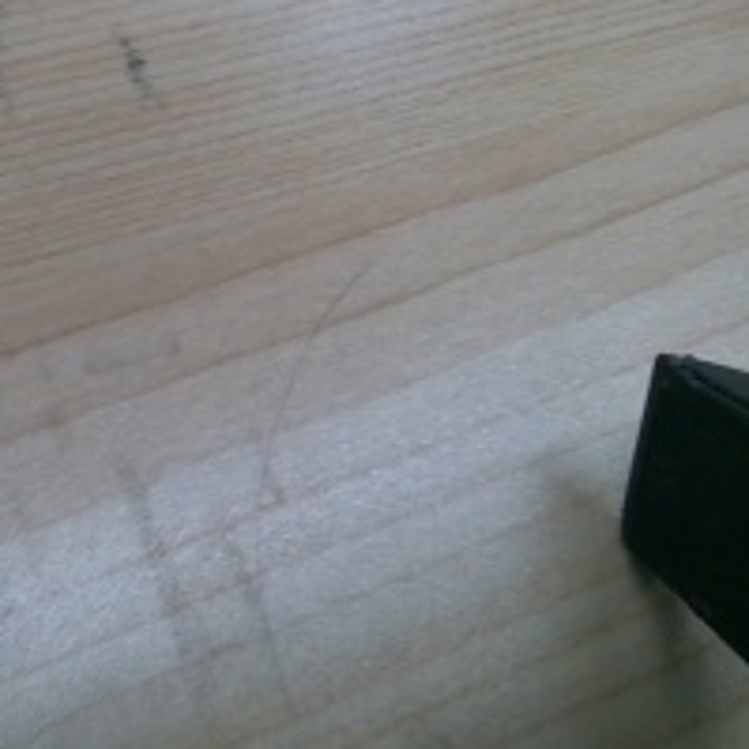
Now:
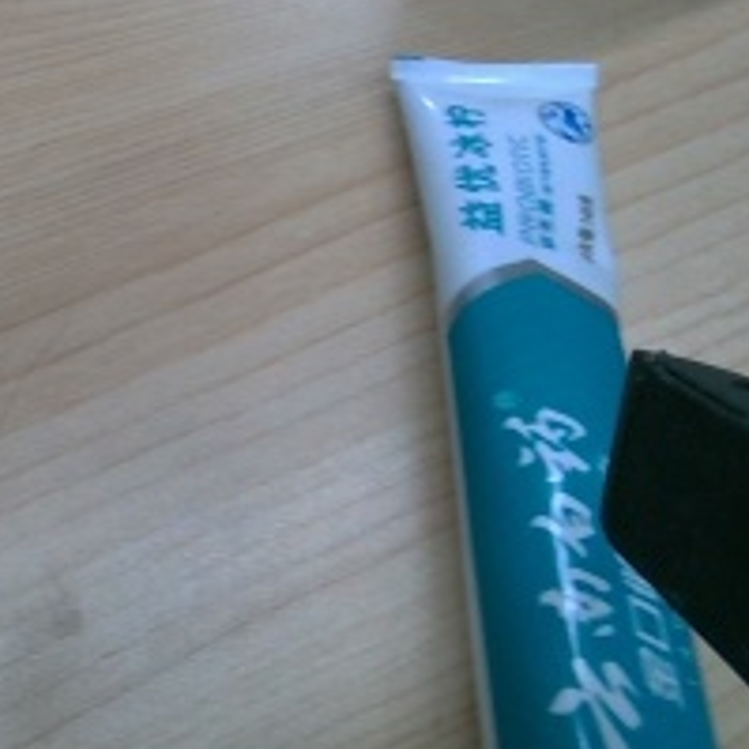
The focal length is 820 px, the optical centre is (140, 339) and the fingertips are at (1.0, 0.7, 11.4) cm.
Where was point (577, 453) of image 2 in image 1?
out of view
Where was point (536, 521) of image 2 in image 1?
out of view
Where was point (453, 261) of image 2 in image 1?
out of view
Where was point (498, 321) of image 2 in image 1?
out of view
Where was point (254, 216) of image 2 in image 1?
[629, 123]
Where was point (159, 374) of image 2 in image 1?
[524, 348]
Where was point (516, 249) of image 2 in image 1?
out of view
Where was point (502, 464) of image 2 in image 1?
out of view
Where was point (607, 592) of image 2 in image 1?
out of view
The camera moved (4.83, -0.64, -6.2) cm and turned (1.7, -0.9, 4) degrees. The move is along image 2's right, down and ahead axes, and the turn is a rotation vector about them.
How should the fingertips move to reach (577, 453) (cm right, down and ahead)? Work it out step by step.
Same point in image 1: out of view, so can't triangulate
Estimated depth ≈ 13.1 cm
Right of the camera = (x - centre x) × depth / focal length = (577 - 140) × 13.1 / 820 = 7.0 cm
Down from the camera = (y - centre y) × depth / focal length = (453 - 339) × 13.1 / 820 = 1.8 cm
From the fingertips = (right, down, depth) - fingertips = (7.0, 1.8, 13.1) - (1.0, 0.7, 11.4) = (6.0, 1.1, 1.7) cm
Is that point where the fingertips would close? no
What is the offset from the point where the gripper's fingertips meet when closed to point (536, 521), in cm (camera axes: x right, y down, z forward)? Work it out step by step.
Same point in image 1: out of view, so can't triangulate
Estimated depth ≈ 12.6 cm
Right of the camera = (x - centre x) × depth / focal length = (536 - 140) × 12.6 / 820 = 6.1 cm
Down from the camera = (y - centre y) × depth / focal length = (521 - 339) × 12.6 / 820 = 2.8 cm
From the fingertips = (right, down, depth) - fingertips = (6.1, 2.8, 12.6) - (1.0, 0.7, 11.4) = (5.1, 2.1, 1.2) cm
Is that point where the fingertips would close? no
